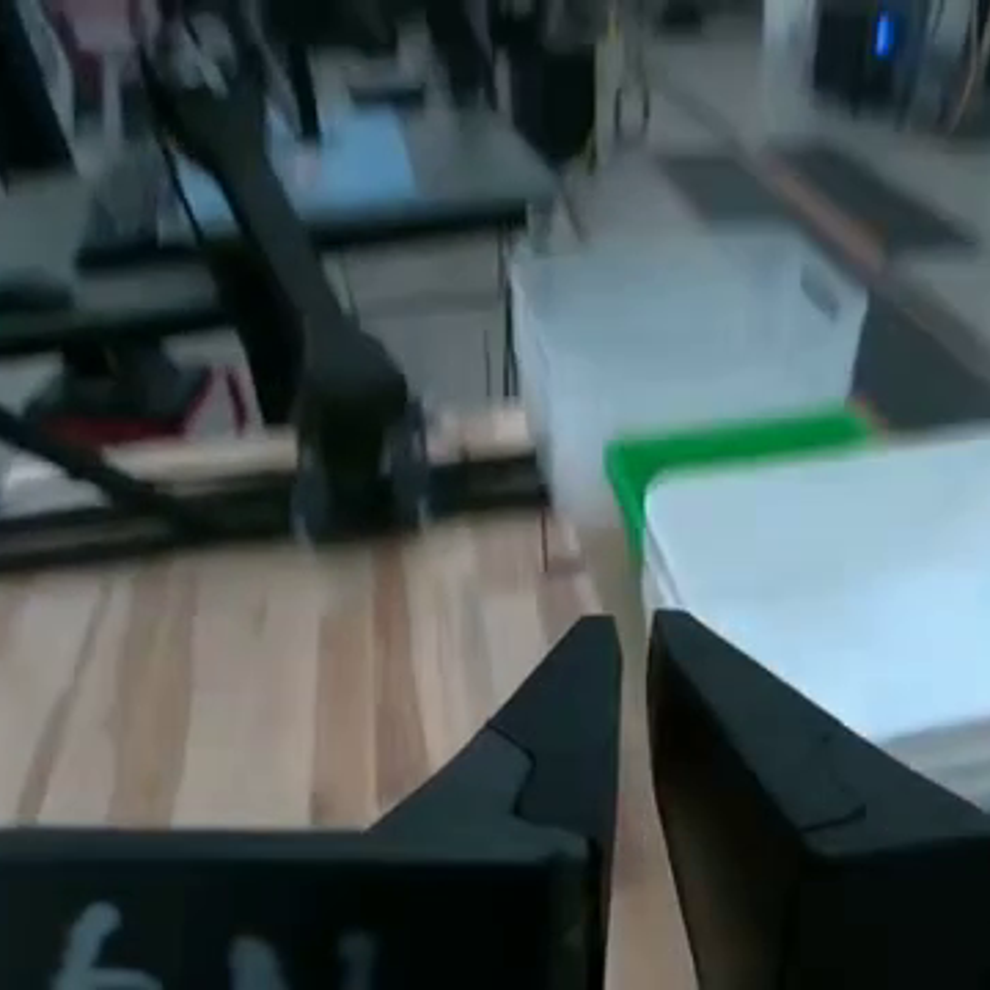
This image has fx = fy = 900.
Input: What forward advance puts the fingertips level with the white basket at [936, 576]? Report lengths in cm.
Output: around 26.9 centimetres
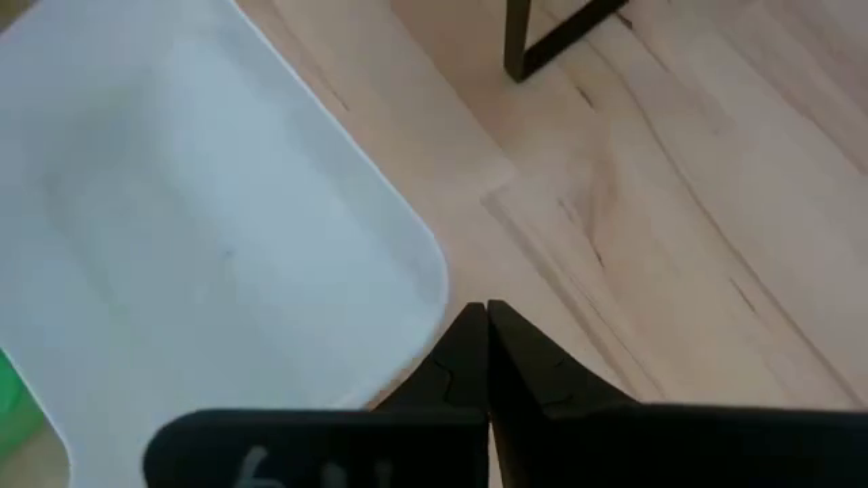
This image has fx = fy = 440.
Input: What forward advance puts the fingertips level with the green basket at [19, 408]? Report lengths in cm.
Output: around 6.6 centimetres
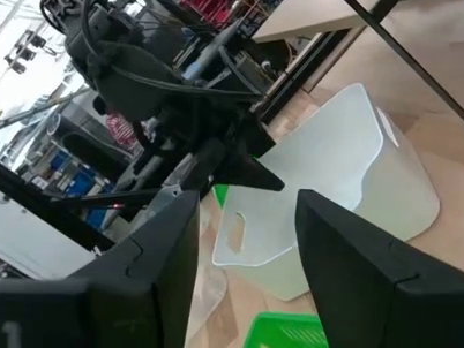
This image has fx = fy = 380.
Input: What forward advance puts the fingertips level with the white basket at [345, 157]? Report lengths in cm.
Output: around 26.0 centimetres
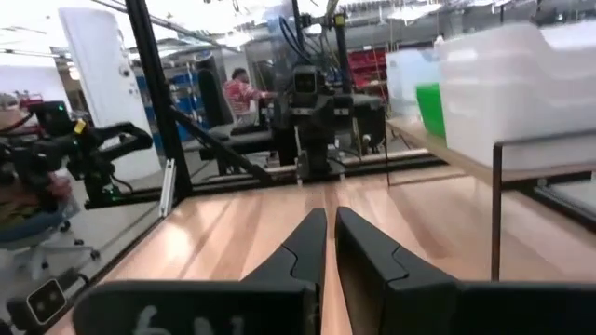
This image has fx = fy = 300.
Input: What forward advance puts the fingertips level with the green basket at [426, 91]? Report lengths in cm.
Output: around 36.1 centimetres
